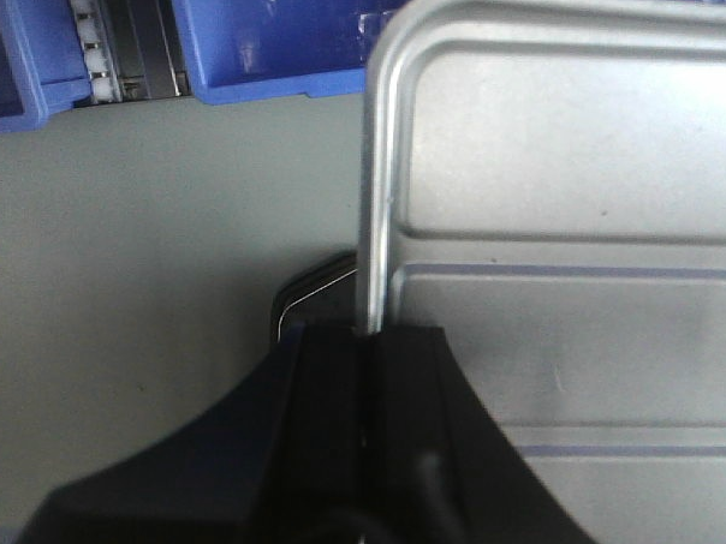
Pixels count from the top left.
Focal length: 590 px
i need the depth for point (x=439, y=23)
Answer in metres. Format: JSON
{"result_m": 0.110}
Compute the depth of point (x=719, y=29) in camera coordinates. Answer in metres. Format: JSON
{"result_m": 0.115}
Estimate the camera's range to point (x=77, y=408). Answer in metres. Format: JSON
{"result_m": 1.023}
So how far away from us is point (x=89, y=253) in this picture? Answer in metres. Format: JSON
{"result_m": 0.929}
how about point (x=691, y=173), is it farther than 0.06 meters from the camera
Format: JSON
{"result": true}
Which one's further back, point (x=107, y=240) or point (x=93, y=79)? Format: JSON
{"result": "point (x=107, y=240)"}
